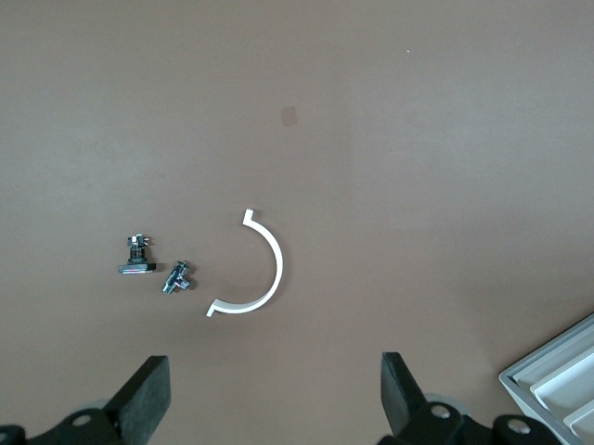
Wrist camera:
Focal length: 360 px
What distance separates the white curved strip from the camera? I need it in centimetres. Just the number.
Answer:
60.2
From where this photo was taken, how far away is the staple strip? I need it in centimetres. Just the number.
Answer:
not visible
